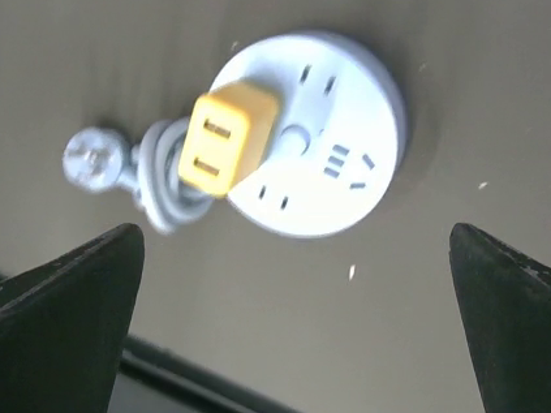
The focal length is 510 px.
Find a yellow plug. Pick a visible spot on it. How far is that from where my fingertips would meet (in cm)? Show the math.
Where the fingertips would meet: at (295, 234), depth ≈ 14.9 cm
Yellow plug: at (232, 121), depth ≈ 20.7 cm
Ahead = object depth − fingertip depth = 20.7 − 14.9 = 5.8 cm
Right of the fingertips ≈ -2.7 cm
Down from the fingertips ≈ -3.7 cm
Total distance = √(ahead² + right² + down²) = √(5.8² + (-2.7)² + (-3.7)²) = 7.4 cm
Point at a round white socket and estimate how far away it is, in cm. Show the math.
Location: (339, 140)
Edges: (297, 32), (328, 233)
Apparent span = √((328 − 297)² + (233 − 32)²) = 203 px
True span ≈ 9.9 cm
Depth = focal length × true span ÷ apparent span = 510 × 9.9 ÷ 203 = 24.9 cm
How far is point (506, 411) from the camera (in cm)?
10.8
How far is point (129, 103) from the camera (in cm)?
30.9
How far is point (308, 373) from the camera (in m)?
0.330
